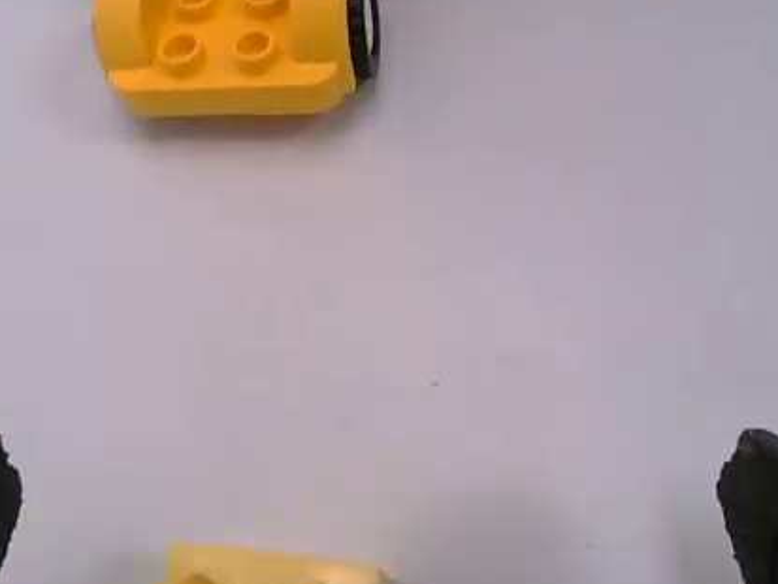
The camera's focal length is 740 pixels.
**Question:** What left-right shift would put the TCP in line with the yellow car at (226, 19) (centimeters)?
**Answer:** 3.0 cm left

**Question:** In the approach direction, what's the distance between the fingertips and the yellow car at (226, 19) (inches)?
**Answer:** 3.7 in

